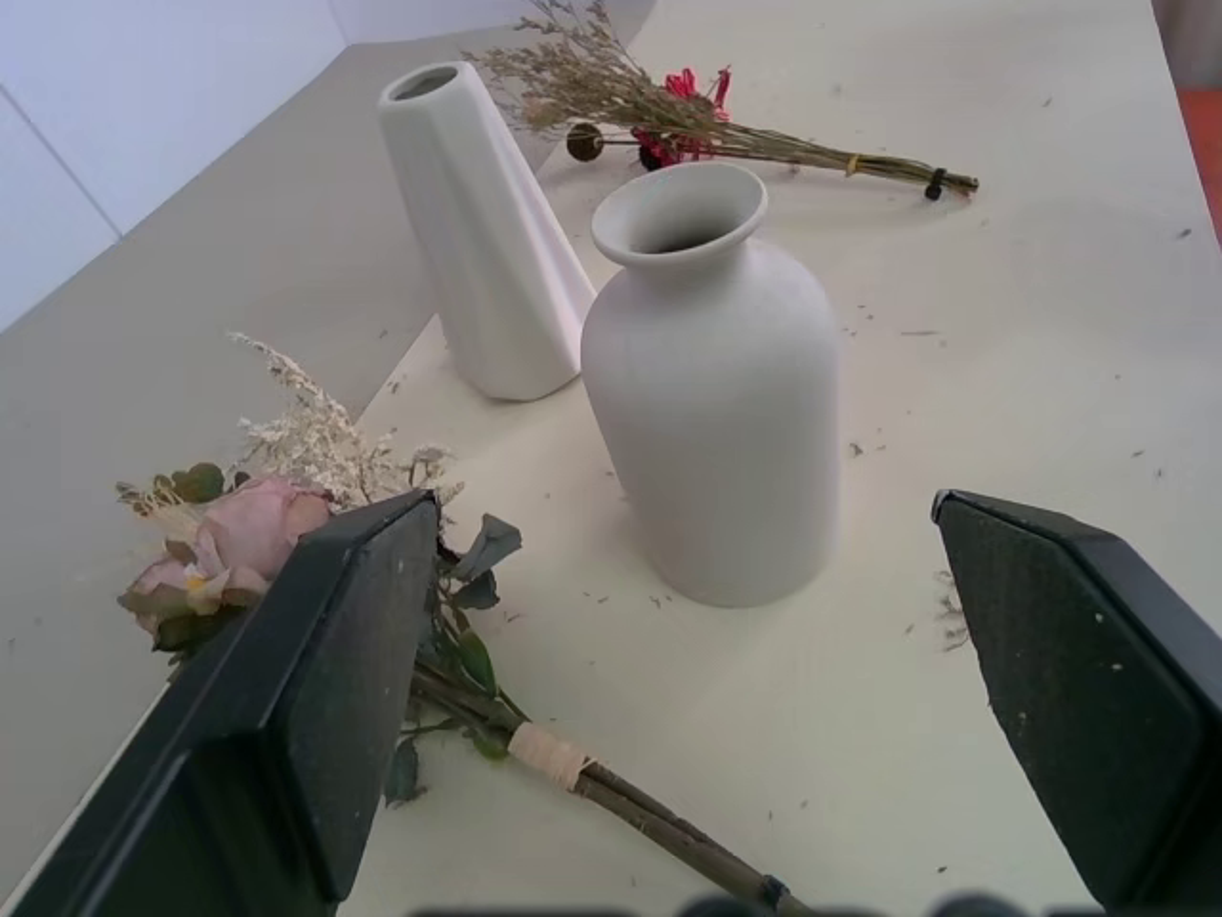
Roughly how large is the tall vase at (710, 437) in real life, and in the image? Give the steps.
True size ≈ 14.4 cm
Edge pixels: (706, 163), (714, 604)
Size in the image = √((714 - 706)² + (604 - 163)²) = 441 px
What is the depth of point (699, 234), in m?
0.215
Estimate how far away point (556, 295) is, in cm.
35.2
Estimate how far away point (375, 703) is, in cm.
8.0
